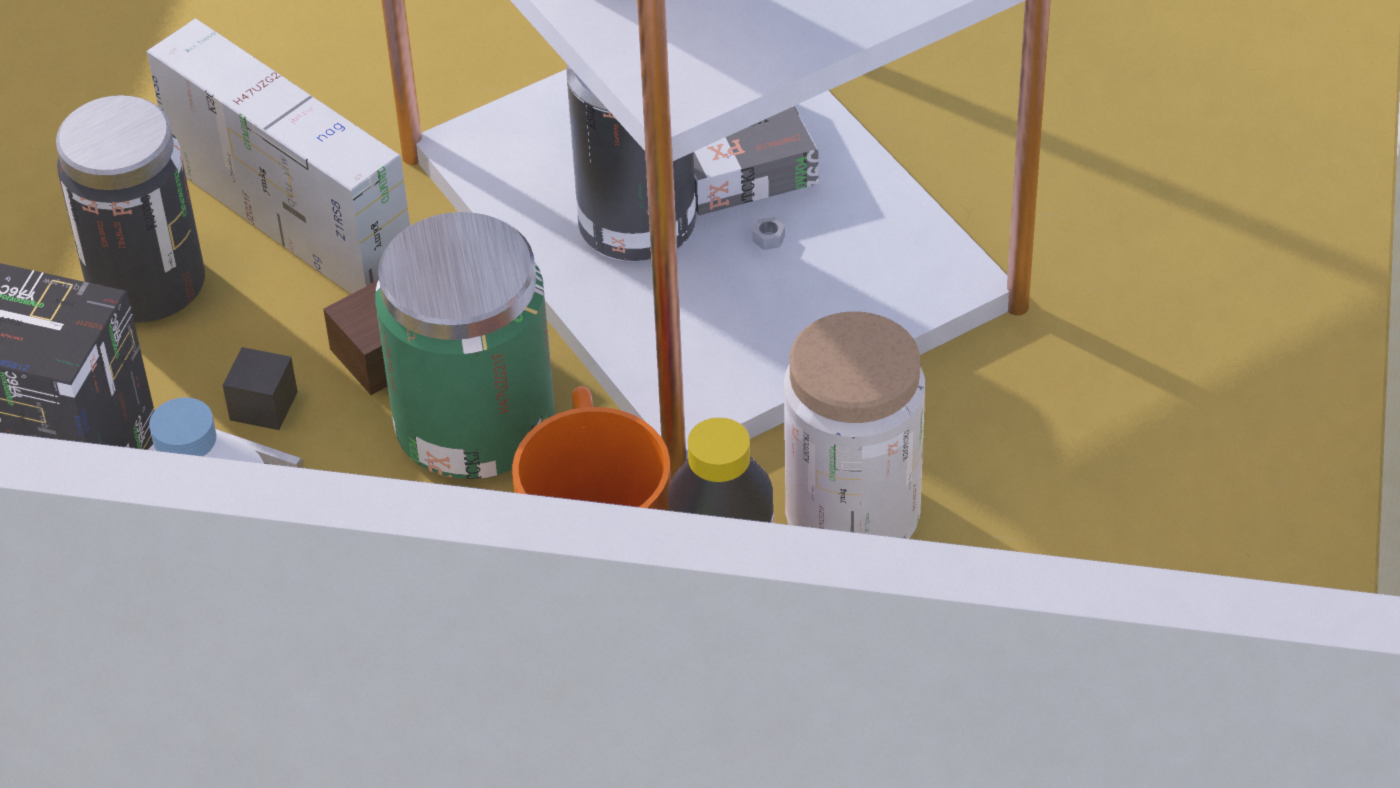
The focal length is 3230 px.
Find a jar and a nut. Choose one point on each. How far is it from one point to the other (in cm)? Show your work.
Jar: pixel (130, 204), depth: about 171.7 cm
Nut: pixel (768, 227), depth: about 180.0 cm
Difference in the image plane: about 34.1 cm
Depth difference = 180.0 - 171.7 = 8.3 cm
Straight-line distance = sqrt(difference in the image plane^2 + depth difference^2) = sqrt(34.1^2 + 8.3^2) = 35.1 cm
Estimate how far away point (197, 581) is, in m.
0.95
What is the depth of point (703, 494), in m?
1.56
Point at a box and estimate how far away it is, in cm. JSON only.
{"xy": [280, 155], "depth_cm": 176.2}
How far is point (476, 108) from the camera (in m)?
1.90
